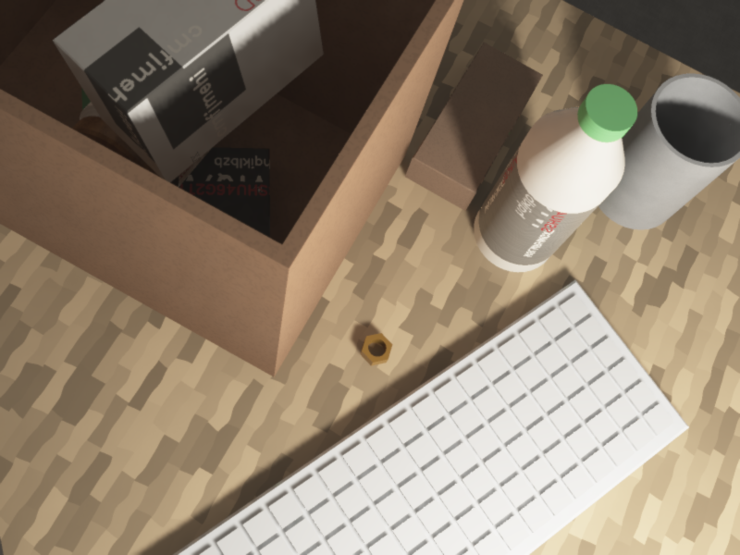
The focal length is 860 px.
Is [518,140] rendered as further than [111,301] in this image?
Yes

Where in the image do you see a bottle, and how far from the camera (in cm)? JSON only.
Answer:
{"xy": [555, 179], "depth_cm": 51.3}

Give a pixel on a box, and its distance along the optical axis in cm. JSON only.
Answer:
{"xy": [473, 126], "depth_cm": 63.8}

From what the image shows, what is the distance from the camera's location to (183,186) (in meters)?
0.591

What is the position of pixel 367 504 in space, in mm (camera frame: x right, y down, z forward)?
(-1, 146, 552)

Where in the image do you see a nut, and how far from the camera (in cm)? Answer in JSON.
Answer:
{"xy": [380, 340], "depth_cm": 60.0}

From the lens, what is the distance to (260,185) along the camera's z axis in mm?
599

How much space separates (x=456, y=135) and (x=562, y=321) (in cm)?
15.6

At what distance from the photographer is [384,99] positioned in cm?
41.8

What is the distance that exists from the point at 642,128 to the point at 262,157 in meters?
0.263

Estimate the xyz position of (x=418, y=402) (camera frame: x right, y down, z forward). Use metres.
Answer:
(0.033, 0.085, 0.582)

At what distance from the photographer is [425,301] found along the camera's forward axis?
62.2cm

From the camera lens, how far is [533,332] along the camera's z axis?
23.89 inches

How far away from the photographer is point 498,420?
1.911 feet

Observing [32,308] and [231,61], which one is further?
[32,308]

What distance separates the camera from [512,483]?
57.0 centimetres

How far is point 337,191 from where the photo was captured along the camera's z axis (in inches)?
15.77

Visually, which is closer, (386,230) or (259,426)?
(259,426)

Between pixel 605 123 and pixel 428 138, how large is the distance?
179 mm

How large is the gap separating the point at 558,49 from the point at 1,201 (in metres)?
0.446
